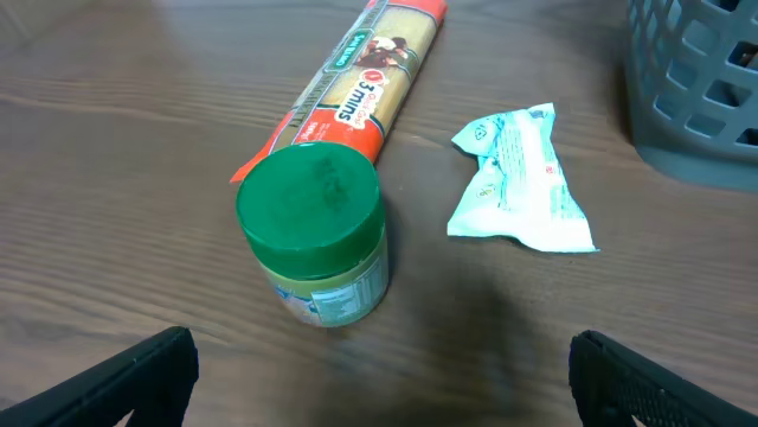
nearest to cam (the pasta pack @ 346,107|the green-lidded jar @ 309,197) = The green-lidded jar
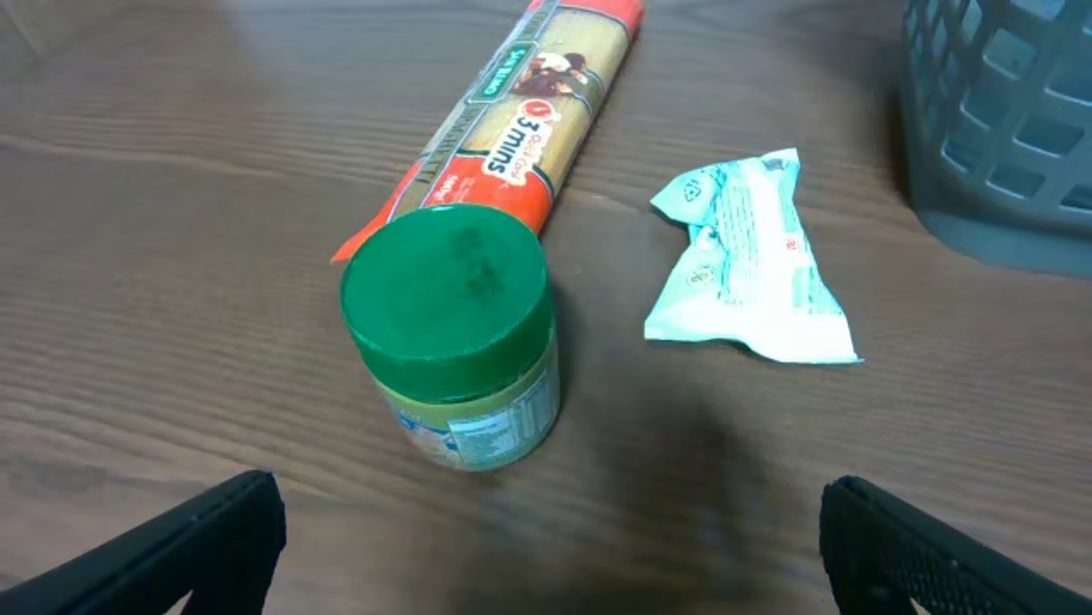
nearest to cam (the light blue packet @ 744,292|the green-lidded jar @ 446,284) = The green-lidded jar
